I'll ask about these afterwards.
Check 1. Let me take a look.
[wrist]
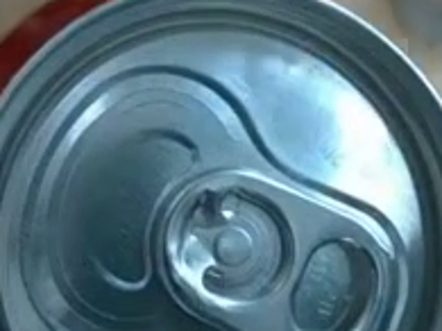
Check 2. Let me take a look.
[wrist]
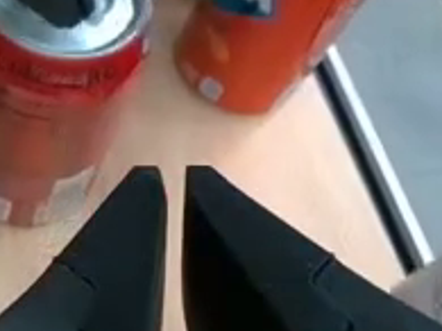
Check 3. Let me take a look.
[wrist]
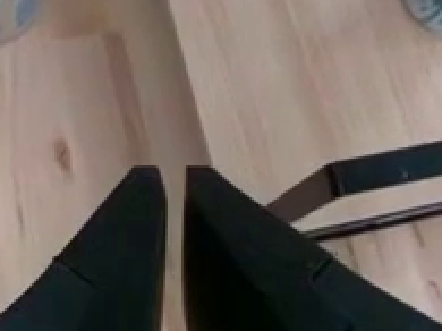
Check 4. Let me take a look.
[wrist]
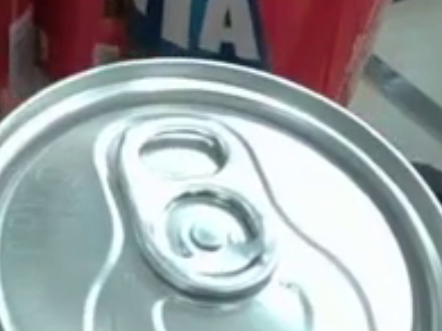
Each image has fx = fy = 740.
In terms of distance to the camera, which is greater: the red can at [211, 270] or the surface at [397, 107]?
The surface at [397, 107]
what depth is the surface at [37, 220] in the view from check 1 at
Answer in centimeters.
7.2 cm
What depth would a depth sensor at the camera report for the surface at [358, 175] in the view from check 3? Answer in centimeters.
23.5 cm
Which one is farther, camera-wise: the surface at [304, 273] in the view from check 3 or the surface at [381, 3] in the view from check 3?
The surface at [381, 3] in the view from check 3
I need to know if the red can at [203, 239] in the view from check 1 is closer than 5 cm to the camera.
No
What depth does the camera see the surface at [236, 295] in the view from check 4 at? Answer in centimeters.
7.4 cm
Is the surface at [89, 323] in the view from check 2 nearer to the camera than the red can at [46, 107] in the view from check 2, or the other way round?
The surface at [89, 323] in the view from check 2
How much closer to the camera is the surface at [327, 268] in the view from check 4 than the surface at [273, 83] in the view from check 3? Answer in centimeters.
30.5 cm
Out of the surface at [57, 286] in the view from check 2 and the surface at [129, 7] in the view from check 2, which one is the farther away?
The surface at [129, 7] in the view from check 2
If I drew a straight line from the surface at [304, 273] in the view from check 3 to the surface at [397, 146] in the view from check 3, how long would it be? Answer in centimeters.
32.8 cm
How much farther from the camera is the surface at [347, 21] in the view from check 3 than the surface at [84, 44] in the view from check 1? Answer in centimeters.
33.3 cm
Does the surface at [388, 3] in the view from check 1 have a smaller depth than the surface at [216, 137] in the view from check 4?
No
